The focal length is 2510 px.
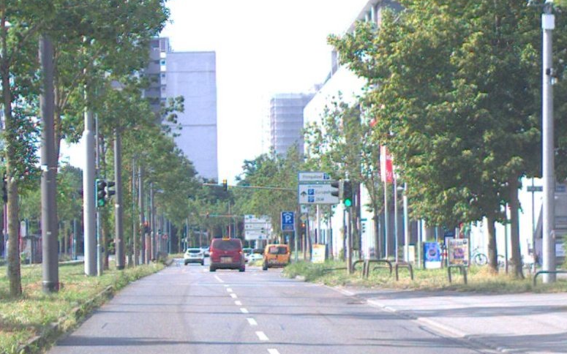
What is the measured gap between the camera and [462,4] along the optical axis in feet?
210

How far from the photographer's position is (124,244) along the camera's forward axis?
77013 mm

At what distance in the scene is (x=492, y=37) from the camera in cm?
6423

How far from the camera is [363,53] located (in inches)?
2592

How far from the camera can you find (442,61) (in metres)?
65.7

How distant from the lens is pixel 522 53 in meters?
64.9

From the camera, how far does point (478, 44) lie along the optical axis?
214 ft

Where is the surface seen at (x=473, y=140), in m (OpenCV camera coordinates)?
(4.86, -0.92, 64.32)

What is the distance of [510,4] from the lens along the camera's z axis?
212 feet

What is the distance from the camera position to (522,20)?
65913 mm
